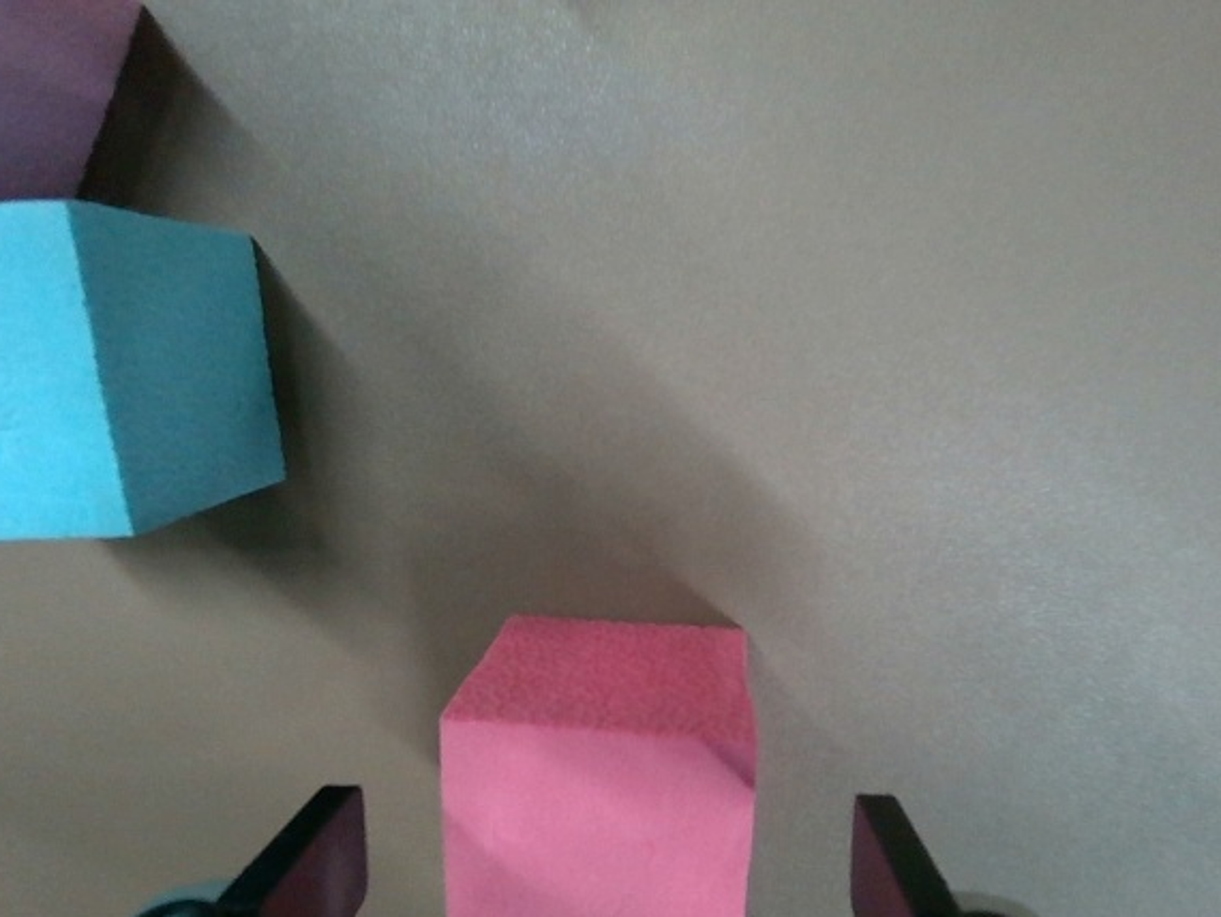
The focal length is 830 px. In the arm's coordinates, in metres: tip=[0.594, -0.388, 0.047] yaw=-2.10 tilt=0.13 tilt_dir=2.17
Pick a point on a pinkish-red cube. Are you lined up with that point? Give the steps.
Pinkish-red cube: at (598, 806)
Going straight down, the gripper lands at: (610, 837)
Offset right in the image ~ -0.001 m
Offset up in the image ~ 0.011 m
Image right, in the arm's axes = (cos(yaw), sin(yaw)) = (cos(-2.10), sin(-2.10)) = (-0.505, -0.863)
Image up, in the arm's axes = (-sin(yaw), cos(yaw)) = (0.863, -0.505)
Move = offset right * image right + offset up * image up = -0.001 * (-0.505, -0.863) + 0.011 * (0.863, -0.505) = (0.010, -0.005) m
New position = tip + move = (0.594, -0.388) + (0.010, -0.005) = (0.604, -0.393) m
Length of the move = sqrt(0.010**2 + (-0.005)**2) = 0.011 m
Lined up (within 0.02 m)? 0.011 < 0.02, so yes
